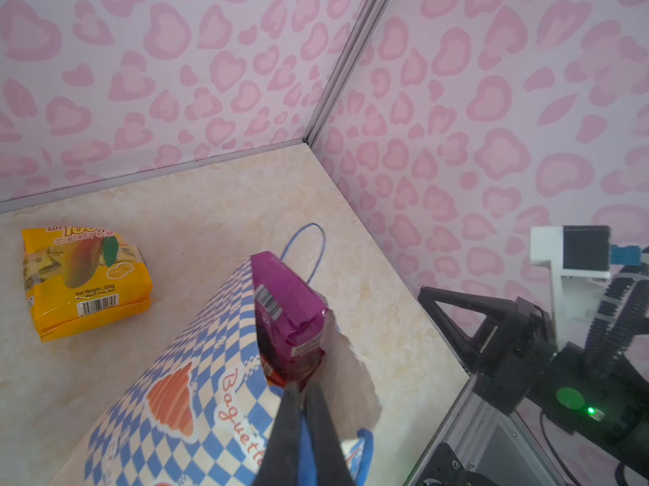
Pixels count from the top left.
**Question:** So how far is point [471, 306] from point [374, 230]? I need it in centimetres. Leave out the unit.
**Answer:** 54.7

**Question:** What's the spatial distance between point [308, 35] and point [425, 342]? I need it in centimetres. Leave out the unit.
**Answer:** 67.3

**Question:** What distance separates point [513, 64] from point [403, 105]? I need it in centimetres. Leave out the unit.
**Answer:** 20.0

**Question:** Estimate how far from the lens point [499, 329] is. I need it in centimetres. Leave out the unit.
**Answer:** 24.7

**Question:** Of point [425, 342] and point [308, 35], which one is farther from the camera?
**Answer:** point [425, 342]

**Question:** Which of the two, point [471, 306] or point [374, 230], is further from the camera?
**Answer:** point [374, 230]

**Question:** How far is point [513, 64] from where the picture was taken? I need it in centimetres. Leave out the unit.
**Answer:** 48.2

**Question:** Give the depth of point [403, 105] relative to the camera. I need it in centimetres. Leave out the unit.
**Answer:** 62.6

